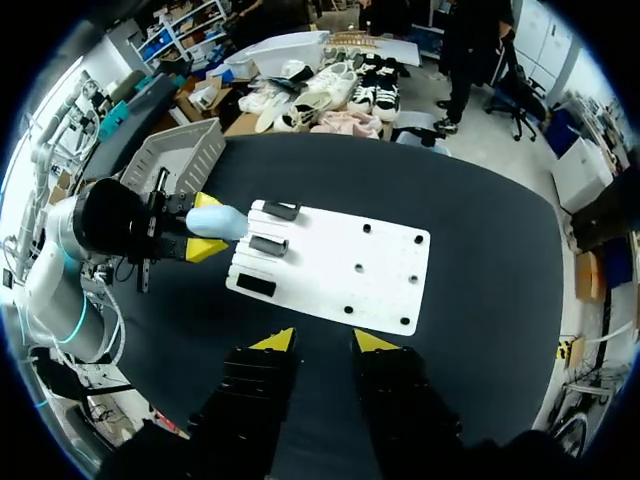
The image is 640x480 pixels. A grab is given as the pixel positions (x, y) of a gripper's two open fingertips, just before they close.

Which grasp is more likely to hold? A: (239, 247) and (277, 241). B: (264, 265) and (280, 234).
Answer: B

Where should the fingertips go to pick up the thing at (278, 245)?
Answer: [[269, 262], [277, 236]]

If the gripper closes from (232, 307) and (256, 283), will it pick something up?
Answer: No

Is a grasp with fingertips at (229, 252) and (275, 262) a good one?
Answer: No

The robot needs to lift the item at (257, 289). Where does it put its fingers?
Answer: [[254, 298], [261, 272]]

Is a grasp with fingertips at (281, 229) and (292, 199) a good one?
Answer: Yes

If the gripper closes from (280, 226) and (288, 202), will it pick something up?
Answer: Yes

